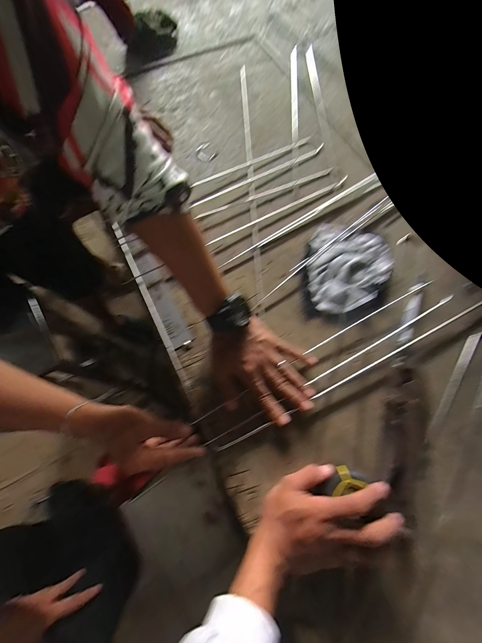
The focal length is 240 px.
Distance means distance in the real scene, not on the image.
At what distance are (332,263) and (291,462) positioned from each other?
13.20 inches

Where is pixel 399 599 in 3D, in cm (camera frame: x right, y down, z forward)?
(20.2, 35.4, 30.8)

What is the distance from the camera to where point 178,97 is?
610 mm

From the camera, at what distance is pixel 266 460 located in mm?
353

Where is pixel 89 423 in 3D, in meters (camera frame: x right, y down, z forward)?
(-0.201, 0.135, 0.320)

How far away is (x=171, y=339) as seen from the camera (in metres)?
0.410

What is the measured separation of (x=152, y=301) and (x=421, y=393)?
45.8cm

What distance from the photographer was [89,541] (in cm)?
56.9

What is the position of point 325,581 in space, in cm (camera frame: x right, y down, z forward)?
(11.2, 34.4, 31.9)

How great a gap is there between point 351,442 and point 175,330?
0.326 m

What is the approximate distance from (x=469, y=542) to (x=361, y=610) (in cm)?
16.6

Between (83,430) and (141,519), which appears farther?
(141,519)

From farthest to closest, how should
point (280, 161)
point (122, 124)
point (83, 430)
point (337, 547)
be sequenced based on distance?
1. point (280, 161)
2. point (83, 430)
3. point (337, 547)
4. point (122, 124)

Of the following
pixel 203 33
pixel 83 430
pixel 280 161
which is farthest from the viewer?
pixel 203 33

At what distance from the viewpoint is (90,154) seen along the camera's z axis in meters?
0.227

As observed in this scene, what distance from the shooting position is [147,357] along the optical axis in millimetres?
1191

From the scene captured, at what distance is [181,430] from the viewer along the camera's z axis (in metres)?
0.351

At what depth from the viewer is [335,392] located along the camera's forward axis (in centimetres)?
38.1

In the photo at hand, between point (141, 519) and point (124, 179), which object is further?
point (141, 519)

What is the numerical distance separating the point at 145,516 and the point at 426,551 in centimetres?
43.4

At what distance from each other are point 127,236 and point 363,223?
0.454 m

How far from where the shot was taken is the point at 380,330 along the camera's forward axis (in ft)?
1.344

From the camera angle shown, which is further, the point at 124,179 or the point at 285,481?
the point at 285,481
